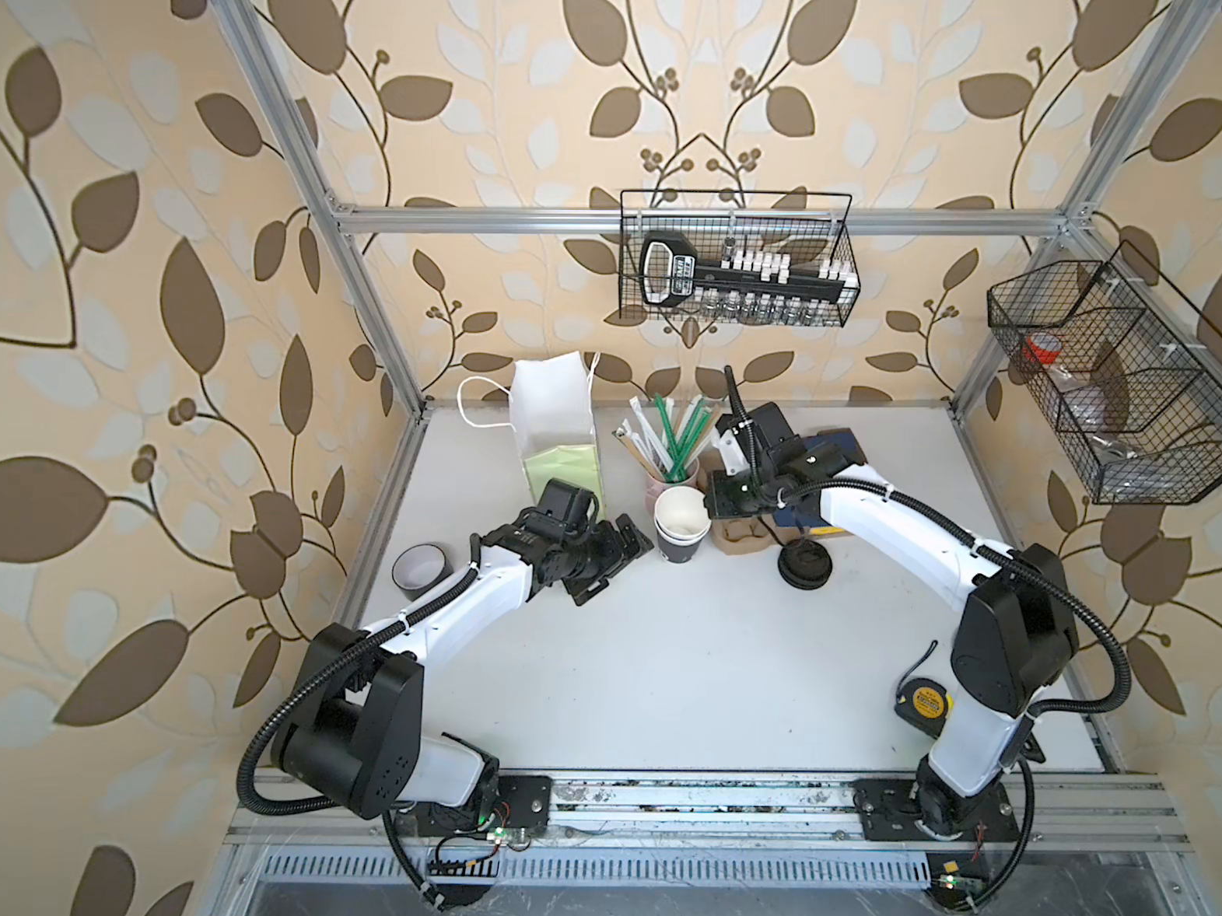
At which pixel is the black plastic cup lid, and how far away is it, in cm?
(803, 564), 96.3 cm
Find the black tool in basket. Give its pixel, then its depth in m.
(671, 275), 0.861 m
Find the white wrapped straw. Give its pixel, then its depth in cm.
(655, 439), 98.0 cm
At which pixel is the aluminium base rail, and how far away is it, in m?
(1086, 833), 0.741 m
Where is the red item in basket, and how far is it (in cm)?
(1041, 347), 89.0 cm
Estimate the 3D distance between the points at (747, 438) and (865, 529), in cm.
18.2
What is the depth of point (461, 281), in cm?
104.6
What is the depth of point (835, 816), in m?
0.76
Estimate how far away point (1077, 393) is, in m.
0.71
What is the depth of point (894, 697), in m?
0.84
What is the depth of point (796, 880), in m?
0.71
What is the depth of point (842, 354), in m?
1.17
